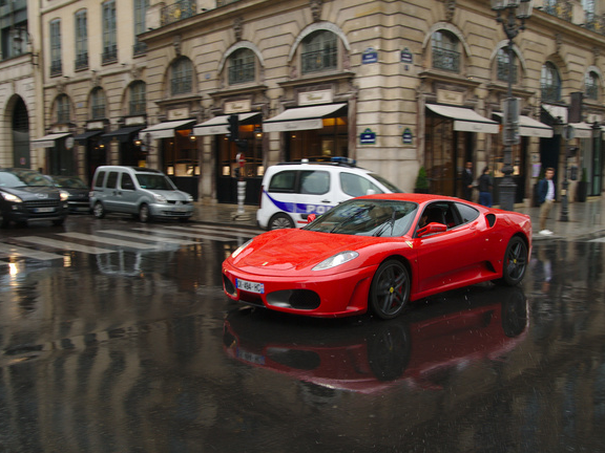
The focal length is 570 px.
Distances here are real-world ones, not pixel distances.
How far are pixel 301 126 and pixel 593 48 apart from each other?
17.4m

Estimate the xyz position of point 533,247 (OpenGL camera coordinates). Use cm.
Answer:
(493, -46, -1212)

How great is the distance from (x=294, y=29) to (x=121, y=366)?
18.5 m

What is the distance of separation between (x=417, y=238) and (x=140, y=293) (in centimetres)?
359

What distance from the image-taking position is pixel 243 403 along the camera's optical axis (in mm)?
3819

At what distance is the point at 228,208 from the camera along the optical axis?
23303mm

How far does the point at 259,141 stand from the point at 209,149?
3047 millimetres

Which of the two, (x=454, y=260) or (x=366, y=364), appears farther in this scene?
(x=454, y=260)

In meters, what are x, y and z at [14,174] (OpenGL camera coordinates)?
(-8.08, 1.46, -15.90)

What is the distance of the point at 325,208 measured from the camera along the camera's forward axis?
1272cm

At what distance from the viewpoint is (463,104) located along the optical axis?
2055 cm

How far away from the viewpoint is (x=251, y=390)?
13.3 ft

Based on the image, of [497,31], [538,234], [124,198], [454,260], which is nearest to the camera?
[454,260]

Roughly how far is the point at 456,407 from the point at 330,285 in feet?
6.42

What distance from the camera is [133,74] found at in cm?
2973

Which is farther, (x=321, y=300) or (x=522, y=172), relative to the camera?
(x=522, y=172)

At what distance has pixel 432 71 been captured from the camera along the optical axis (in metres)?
18.9

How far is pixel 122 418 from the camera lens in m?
3.58

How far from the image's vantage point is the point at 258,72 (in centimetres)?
2269

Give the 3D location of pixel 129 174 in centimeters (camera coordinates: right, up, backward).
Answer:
(-557, 168, -1828)

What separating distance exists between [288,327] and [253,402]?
73.7 inches

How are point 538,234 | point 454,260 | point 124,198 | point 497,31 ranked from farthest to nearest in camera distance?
point 497,31 → point 124,198 → point 538,234 → point 454,260

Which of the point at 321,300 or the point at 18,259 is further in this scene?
the point at 18,259
